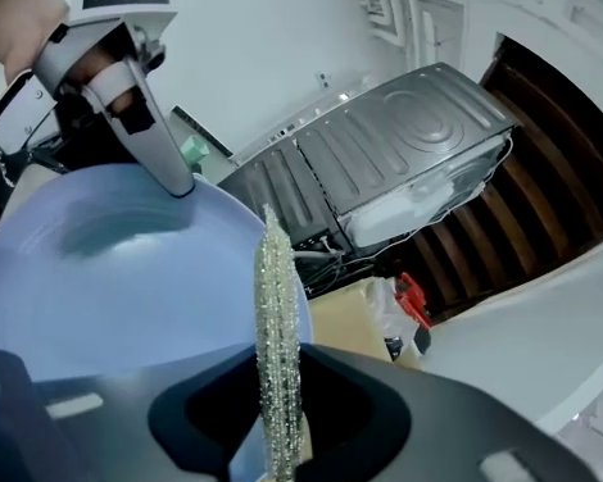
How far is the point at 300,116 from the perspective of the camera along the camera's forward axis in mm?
2174

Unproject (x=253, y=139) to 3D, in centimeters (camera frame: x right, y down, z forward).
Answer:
(-59.7, -131.0, 226.5)

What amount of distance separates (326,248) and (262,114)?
2.081 m

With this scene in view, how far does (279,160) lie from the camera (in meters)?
0.790

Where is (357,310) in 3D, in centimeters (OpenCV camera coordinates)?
(8.6, 10.5, 27.9)

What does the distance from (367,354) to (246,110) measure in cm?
246.0

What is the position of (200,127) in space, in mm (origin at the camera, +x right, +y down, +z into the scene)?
(-1131, -1321, 1872)

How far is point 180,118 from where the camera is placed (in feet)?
5.552

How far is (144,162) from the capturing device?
0.101 metres

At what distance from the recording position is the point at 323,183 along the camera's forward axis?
67.7 centimetres

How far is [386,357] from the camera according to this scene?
243mm

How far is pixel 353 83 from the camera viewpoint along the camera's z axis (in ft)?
6.399

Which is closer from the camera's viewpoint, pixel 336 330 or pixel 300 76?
pixel 336 330

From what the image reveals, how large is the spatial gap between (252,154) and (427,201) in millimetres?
2345

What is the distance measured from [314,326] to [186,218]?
0.831 feet

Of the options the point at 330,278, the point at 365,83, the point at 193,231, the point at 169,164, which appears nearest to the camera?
the point at 169,164

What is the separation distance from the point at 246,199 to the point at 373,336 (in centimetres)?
72.2

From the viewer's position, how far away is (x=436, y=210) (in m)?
0.728

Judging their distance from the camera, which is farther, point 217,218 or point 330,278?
point 330,278

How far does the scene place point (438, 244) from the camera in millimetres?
1672

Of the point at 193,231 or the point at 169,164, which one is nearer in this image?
the point at 169,164

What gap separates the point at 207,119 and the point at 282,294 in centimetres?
247.8

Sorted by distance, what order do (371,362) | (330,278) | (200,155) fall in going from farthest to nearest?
1. (330,278)
2. (200,155)
3. (371,362)
